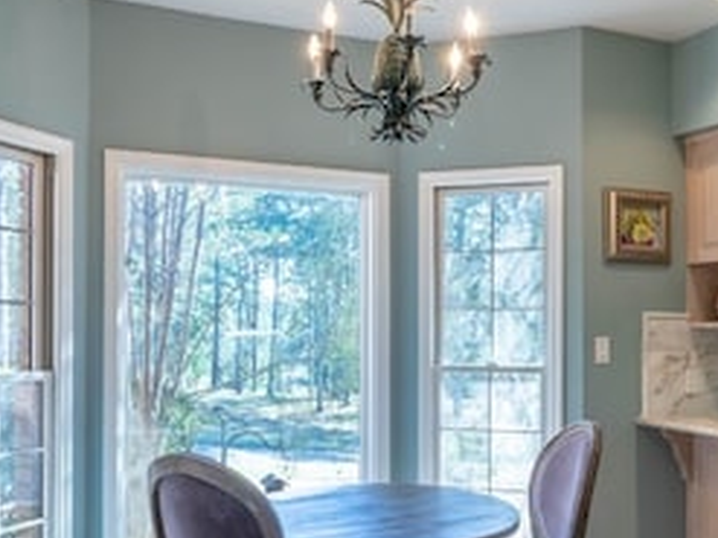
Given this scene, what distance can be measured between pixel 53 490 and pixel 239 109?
5.81 ft

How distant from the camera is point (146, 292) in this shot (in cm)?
390

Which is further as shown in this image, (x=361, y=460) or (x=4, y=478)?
(x=361, y=460)

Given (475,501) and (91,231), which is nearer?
(475,501)

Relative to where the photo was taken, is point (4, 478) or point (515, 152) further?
point (515, 152)

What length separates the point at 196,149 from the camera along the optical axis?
3.91m

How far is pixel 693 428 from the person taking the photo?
3852 millimetres

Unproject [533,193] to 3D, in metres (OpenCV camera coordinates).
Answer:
(0.83, -0.35, 4.18)

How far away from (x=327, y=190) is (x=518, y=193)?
91 cm

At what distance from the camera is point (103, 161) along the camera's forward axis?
375cm

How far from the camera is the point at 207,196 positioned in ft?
13.1

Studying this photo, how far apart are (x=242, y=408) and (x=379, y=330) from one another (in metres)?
0.72

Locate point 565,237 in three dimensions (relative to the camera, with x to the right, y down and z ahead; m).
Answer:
(0.95, -0.14, 4.05)

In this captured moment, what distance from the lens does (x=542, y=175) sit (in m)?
4.10

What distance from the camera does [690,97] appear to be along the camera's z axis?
4205 mm

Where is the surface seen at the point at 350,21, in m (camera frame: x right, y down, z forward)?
(-0.03, -1.10, 4.06)

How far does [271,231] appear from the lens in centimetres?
412

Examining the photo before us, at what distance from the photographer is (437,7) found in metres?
3.83

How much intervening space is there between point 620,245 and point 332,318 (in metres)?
1.39

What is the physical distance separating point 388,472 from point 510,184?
1468 mm

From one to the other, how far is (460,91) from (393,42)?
242 mm
